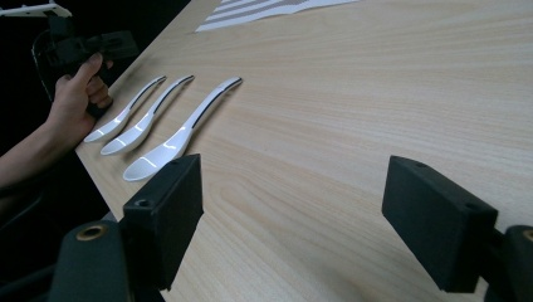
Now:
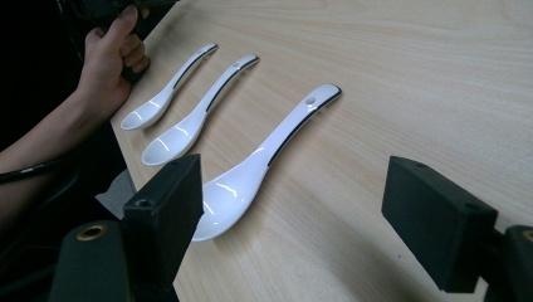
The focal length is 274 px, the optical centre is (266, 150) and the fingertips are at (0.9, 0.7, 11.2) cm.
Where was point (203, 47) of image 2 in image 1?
[154, 79]
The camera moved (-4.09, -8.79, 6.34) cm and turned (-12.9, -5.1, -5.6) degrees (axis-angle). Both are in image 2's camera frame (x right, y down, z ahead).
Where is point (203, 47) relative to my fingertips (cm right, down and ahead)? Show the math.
In image 1: (154, 79)
Lens distortion: small
Without the rotation = (154, 79) rotated by (12.9, 5.1, 5.6) degrees = (184, 1)
Parallax in y = 1 − 47 = -46 px
Pixels from centre = 1 − 150 = -149 px
Depth = (focal length × move down − pixels from centre × move ahead) ÷ parallax = (274 × (-8.79) − (-149) × 6.34) ÷ (-46) = (-2408.46 − (-944.66)) ÷ (-46) = -1463.8 ÷ (-46) = 31.8 cm
Right of the camera = (x − centre x) × depth ÷ focal length = (203 − 266) × 31.8 ÷ 274 = -7.3 cm
Down from the camera = (y − centre y) × depth ÷ focal length = (47 − 150) × 31.8 ÷ 274 = -12.0 cm
From the fingertips = (right, down, depth) − fingertips = (-7.3, -12.0, 31.8) − (0.9, 0.7, 11.2) = (-8.2, -12.7, 20.6) cm
If I closed now, would that point be between the fingertips? no
